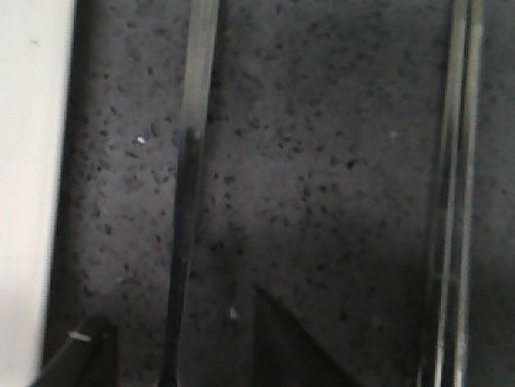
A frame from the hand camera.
**To put the fork at pixel [186, 218] on the opposite side of the chopsticks at pixel [456, 180] in the camera's view, should it be moved right or left?
(A) left
(B) right**
(B) right

**To make the chopsticks at pixel [456, 180]'s bounding box enclose the fork at pixel [186, 218] as well, do you extend it on the right or left side?
(A) right
(B) left**
(B) left

